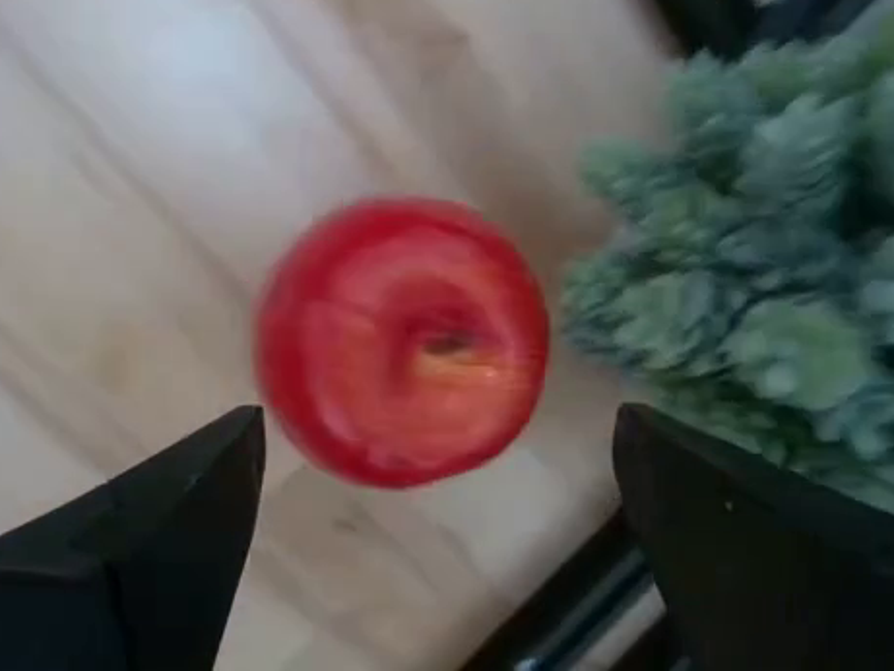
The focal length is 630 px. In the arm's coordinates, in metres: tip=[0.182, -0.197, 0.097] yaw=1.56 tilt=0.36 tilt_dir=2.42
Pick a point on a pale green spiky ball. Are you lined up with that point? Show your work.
Pale green spiky ball: pixel (803, 305)
Spot straight below the gripper: (382, 386)
Offset right in the image ≈ 0.073 m
Offset up in the image ≈ 0.022 m
Image right, in the arm's axes = (cos(yaw), sin(yaw)) = (cos(1.56), sin(1.56)) = (0.011, 1.000)
Image up, in the arm's axes = (-sin(yaw), cos(yaw)) = (-1.000, 0.011)
Move = offset right × image right + offset up × image up = 0.073 × (0.011, 1.000) + 0.022 × (-1.000, 0.011) = (-0.021, 0.073) m
New position = tip + move = (0.182, -0.197) + (-0.021, 0.073) = (0.161, -0.124) m
Length of the move = √((-0.021)² + 0.073²) = 0.076 m
Lined up (within 0.02 m)? 0.076 ≥ 0.02, so no
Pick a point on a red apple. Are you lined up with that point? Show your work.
Red apple: pixel (404, 342)
Spot straight below the gripper: (382, 386)
Offset right in the image ≈ 0.005 m
Offset up in the image ≈ 0.011 m
Image right, in the arm's axes = (cos(yaw), sin(yaw)) = (cos(1.56), sin(1.56)) = (0.011, 1.000)
Image up, in the arm's axes = (-sin(yaw), cos(yaw)) = (-1.000, 0.011)
Move = offset right × image right + offset up × image up = 0.005 × (0.011, 1.000) + 0.011 × (-1.000, 0.011) = (-0.011, 0.005) m
New position = tip + move = (0.182, -0.197) + (-0.011, 0.005) = (0.171, -0.192) m
Length of the move = √((-0.011)² + 0.005²) = 0.012 m
Lined up (within 0.02 m)? 0.012 < 0.02, so yes
